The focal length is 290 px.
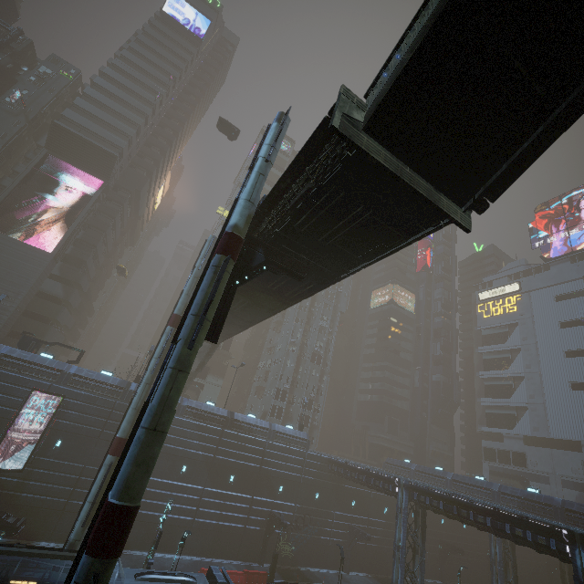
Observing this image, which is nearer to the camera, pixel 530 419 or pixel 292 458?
pixel 292 458

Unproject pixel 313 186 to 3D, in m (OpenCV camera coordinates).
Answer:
(0.71, -3.50, 9.70)

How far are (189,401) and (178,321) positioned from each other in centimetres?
1606

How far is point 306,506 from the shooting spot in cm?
3681

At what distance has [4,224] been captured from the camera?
51688 millimetres

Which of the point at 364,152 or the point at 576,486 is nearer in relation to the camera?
the point at 364,152

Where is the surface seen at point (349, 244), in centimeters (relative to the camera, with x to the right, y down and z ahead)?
(236, -195, 1188)

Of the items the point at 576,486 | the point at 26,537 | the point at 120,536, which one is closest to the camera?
the point at 120,536

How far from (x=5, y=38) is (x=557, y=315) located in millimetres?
108854

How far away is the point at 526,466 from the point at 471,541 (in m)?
17.0

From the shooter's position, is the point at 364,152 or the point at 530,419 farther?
the point at 530,419

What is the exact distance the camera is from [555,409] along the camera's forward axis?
53281mm

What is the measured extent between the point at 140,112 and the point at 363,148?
58185 millimetres

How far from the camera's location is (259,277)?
1641 cm

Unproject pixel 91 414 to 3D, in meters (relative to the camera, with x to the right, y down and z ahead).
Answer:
(-20.09, 12.31, 29.28)

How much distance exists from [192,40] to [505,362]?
96.3m

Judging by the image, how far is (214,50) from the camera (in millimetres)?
72500

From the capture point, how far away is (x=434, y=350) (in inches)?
2906

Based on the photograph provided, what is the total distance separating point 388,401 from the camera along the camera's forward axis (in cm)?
6831

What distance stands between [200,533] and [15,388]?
76.7ft

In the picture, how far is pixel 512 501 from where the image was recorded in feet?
108

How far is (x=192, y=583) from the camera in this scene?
1642cm

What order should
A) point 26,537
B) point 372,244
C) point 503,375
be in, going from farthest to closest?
point 503,375
point 26,537
point 372,244
